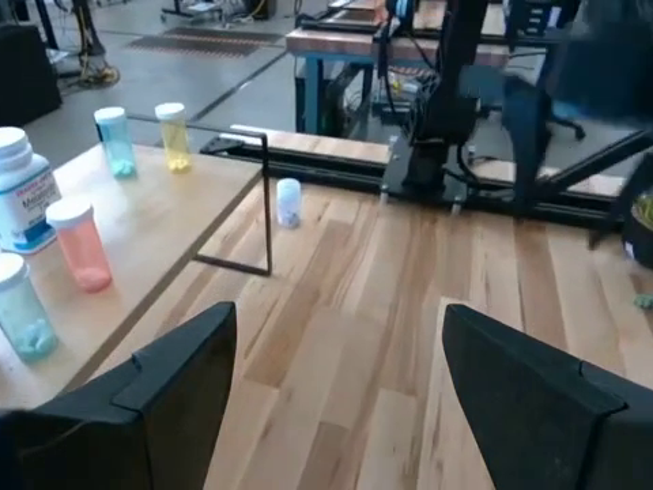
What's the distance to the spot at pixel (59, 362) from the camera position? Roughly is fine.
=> ~25 cm.
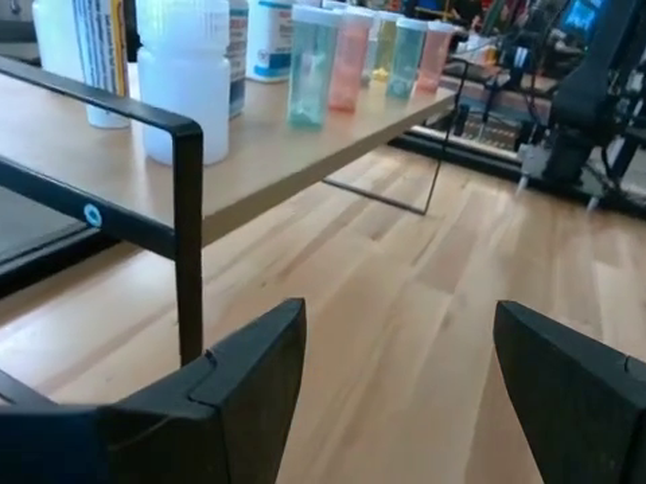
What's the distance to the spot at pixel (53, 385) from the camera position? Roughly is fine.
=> ~26 cm.
